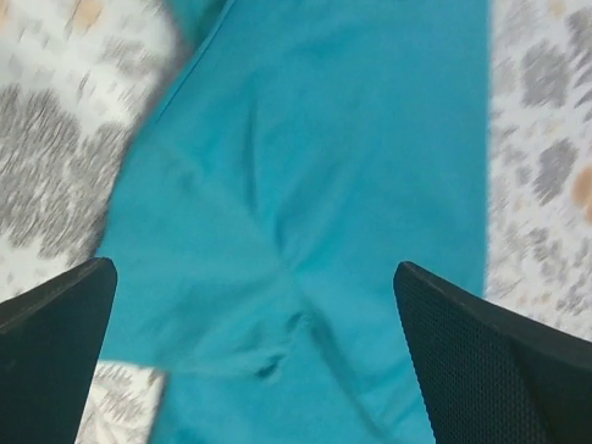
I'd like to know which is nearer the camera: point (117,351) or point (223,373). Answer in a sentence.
Weighing point (117,351) against point (223,373) for camera distance, the nearer is point (117,351).

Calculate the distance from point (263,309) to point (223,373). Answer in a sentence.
Point (223,373) lies at a distance from point (263,309) of about 5.0 centimeters.

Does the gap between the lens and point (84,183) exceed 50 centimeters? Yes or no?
No.

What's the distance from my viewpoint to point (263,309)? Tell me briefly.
Point (263,309) appears at a camera distance of 30.7 centimeters.

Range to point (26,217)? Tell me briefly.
Point (26,217) is at a depth of 22.4 centimeters.

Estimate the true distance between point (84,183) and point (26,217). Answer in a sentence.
Taking depth into account, point (84,183) and point (26,217) are 3.2 centimeters apart.

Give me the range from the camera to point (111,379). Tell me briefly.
The distance between the lens and point (111,379) is 27.4 centimeters.

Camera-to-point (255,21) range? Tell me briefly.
The camera depth at point (255,21) is 25.5 centimeters.

